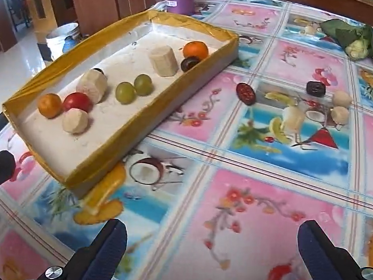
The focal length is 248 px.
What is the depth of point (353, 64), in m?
0.36
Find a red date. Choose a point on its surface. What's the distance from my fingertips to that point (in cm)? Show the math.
Where the fingertips would meet: at (212, 222), depth ≈ 12.9 cm
Red date: at (245, 93), depth ≈ 27.4 cm
Ahead = object depth - fingertip depth = 27.4 - 12.9 = 14.5 cm
Right of the fingertips ≈ 3.9 cm
Down from the fingertips ≈ -10.6 cm
Distance = sqrt(ahead^2 + right^2 + down^2) = sqrt(14.5^2 + 3.9^2 + (-10.6)^2) = 18.4 cm
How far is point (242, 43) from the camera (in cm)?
38.4
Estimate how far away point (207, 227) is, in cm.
18.7
